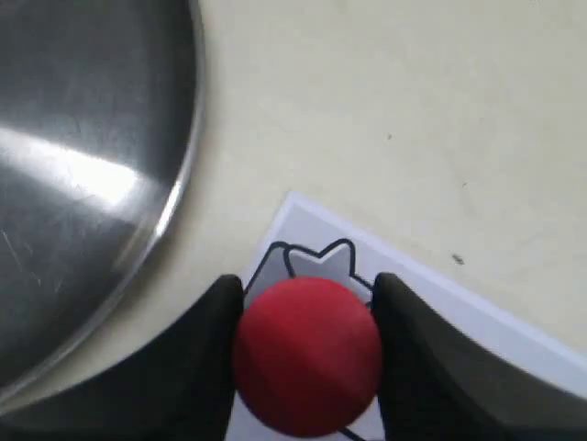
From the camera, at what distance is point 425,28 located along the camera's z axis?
0.198 metres

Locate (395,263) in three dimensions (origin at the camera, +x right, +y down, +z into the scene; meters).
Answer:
(0.041, 0.024, 0.179)

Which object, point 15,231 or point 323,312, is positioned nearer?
point 323,312

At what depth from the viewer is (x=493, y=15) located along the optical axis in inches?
7.84

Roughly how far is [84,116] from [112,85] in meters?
0.017

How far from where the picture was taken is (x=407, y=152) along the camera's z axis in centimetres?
18.8

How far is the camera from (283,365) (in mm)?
99

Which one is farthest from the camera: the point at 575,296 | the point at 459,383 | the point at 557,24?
the point at 557,24

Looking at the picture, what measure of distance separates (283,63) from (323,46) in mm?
19

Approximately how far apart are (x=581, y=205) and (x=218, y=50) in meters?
0.163

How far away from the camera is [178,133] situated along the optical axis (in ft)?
0.587

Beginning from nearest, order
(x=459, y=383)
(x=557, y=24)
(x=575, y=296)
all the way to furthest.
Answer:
1. (x=459, y=383)
2. (x=575, y=296)
3. (x=557, y=24)

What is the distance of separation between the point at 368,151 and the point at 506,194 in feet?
0.190

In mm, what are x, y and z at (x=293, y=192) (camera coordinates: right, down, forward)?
(1, -4, 184)

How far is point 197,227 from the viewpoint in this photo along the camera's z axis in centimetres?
18.3

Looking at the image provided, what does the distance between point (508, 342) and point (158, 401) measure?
0.153m

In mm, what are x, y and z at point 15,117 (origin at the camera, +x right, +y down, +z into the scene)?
(-115, -36, 190)

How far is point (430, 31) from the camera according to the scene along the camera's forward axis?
0.198 meters

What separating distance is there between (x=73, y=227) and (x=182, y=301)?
0.052m

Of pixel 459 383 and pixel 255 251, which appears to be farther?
pixel 255 251

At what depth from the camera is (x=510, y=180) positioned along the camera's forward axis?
0.185 m

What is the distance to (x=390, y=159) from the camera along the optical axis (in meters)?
0.187
